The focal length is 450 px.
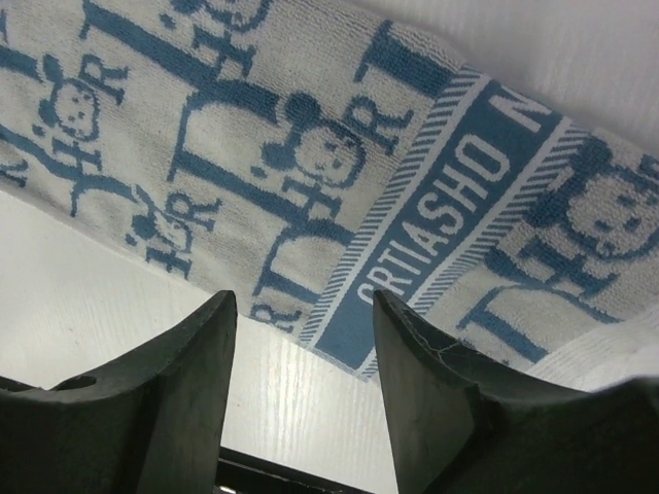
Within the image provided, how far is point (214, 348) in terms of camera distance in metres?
0.11

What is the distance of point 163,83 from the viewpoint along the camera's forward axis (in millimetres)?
174

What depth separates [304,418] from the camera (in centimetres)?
25.1

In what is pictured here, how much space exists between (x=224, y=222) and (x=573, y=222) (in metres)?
0.14

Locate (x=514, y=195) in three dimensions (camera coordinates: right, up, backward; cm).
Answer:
(6.0, 1.7, -14.8)

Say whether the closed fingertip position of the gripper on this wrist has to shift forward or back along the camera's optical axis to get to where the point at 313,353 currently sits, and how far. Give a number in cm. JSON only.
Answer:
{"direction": "forward", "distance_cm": 7.8}

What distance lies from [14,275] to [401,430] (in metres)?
0.27

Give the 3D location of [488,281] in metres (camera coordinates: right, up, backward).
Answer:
(0.061, -0.013, -0.174)

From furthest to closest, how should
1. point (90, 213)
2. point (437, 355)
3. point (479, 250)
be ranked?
point (90, 213)
point (479, 250)
point (437, 355)

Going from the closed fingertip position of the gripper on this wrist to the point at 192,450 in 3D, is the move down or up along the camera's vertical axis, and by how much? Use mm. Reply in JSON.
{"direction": "down", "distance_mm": 26}

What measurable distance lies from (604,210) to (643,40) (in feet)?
0.17

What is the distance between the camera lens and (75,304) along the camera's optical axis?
261 millimetres

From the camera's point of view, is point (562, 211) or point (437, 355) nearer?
point (437, 355)

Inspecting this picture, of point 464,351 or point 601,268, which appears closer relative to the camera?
point 464,351

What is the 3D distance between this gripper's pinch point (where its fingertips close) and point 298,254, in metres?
0.05

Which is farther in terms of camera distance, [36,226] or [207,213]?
[36,226]

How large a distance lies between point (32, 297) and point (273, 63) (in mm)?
223

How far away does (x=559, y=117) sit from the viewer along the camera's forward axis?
0.14 metres

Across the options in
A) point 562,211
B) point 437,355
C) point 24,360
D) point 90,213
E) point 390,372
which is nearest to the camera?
point 437,355

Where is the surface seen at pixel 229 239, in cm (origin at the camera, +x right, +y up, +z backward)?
(-4.7, 0.4, -20.7)

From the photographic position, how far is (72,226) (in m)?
0.23

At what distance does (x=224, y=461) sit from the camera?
0.29 metres

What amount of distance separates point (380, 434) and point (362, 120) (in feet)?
0.55

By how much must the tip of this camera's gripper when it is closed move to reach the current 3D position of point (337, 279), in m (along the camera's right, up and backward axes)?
(0.012, 0.003, -0.054)

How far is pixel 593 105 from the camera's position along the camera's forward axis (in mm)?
147

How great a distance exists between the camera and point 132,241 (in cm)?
22.5

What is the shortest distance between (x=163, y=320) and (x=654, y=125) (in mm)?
235
